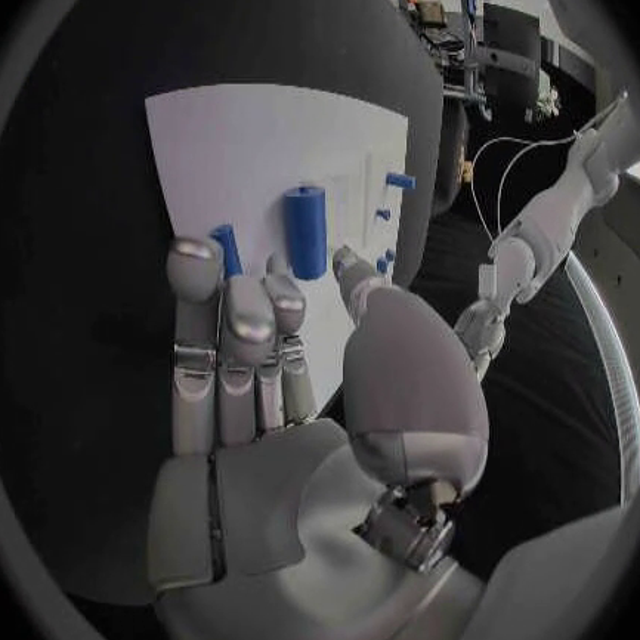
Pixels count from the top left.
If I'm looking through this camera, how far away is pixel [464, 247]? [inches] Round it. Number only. 61
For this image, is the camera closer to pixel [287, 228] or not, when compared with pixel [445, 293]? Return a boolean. True
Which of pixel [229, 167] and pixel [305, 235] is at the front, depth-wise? pixel [229, 167]
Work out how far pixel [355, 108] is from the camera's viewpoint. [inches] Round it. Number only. 6
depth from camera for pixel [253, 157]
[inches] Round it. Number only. 4
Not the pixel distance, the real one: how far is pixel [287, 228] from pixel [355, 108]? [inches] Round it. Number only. 5
